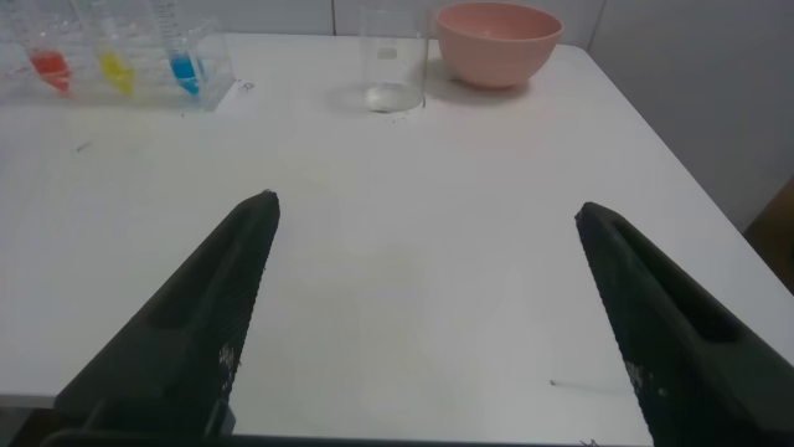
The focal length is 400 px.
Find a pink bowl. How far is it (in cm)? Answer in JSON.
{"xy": [514, 26], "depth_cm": 52.3}
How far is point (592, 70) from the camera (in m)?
0.553
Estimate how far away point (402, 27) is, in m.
0.419
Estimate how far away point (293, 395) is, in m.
0.214
